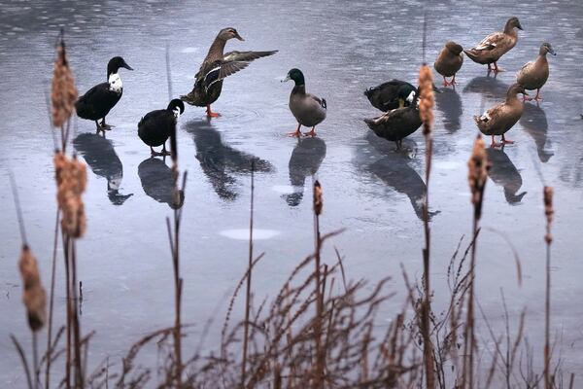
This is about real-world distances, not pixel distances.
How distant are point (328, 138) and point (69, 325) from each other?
16274mm

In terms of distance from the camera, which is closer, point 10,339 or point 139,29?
point 10,339

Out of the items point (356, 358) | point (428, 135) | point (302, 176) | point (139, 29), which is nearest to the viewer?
point (428, 135)

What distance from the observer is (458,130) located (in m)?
21.0

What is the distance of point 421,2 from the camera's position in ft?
117

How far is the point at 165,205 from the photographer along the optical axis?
16562 mm

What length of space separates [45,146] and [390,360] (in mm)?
14884

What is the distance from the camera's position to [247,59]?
2325 cm

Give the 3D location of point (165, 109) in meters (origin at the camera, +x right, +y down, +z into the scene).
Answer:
(-1.16, -0.79, 20.91)

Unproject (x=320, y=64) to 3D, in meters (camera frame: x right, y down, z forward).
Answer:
(0.34, -1.53, 26.69)

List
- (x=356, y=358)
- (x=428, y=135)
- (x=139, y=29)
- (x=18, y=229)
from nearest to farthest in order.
(x=428, y=135) < (x=356, y=358) < (x=18, y=229) < (x=139, y=29)

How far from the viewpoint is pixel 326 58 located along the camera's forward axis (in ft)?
89.8

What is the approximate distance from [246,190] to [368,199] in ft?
3.82

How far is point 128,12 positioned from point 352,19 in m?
3.70

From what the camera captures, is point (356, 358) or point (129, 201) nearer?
point (356, 358)

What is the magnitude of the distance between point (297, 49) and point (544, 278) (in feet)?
50.5

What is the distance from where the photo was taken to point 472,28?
30.9 meters

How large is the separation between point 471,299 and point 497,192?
12.7 m

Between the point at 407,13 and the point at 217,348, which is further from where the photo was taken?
the point at 407,13

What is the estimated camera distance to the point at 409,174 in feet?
59.4

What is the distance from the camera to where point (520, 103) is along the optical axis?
1980 centimetres

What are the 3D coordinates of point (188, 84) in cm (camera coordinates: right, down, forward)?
(-113, -121, 2491)

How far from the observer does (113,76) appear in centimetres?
2141
